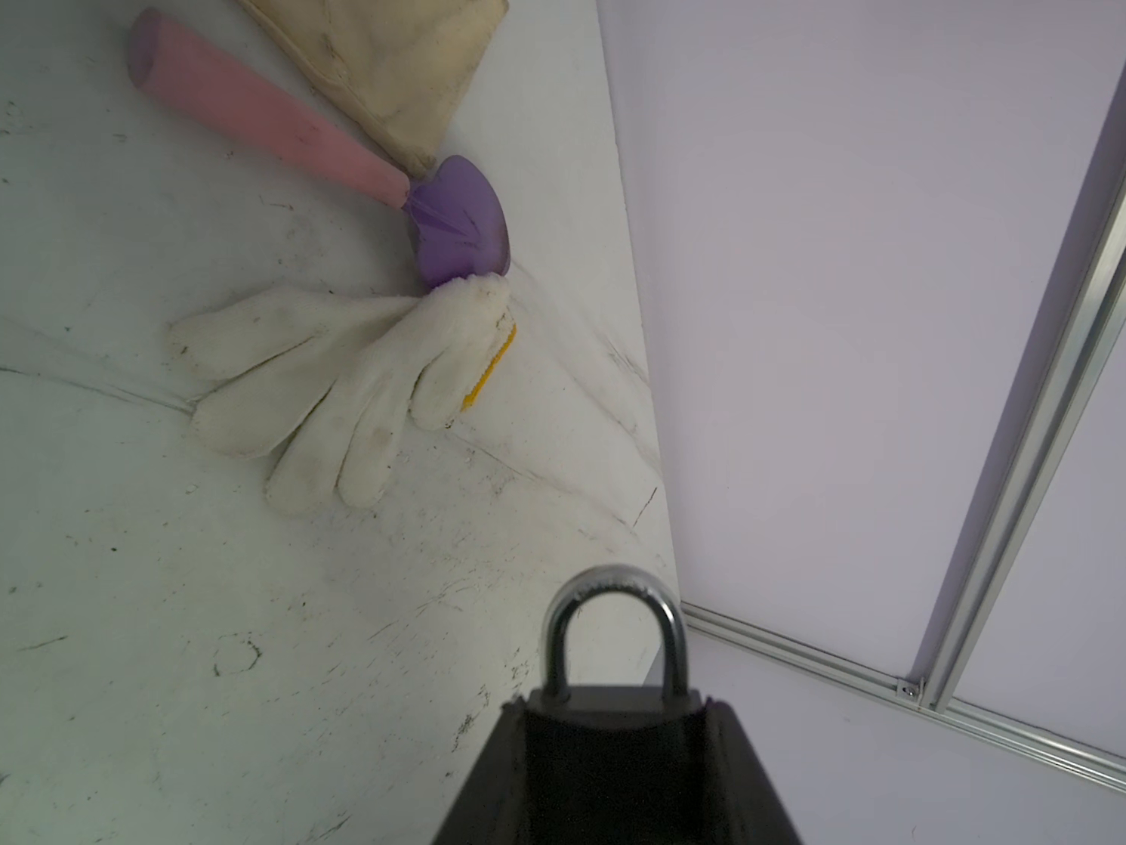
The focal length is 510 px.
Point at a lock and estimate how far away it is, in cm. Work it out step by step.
Pixel: (614, 741)
Opposite edges: (525, 727), (702, 727)
Apparent span = 702 - 525 = 177 px
Real span ≈ 3.1 cm
Distance from the camera = focal length · real span / apparent span = 510 · 3.1 / 177 = 8.9 cm
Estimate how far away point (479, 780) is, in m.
0.07
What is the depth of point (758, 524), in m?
0.71
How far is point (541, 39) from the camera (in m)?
0.36
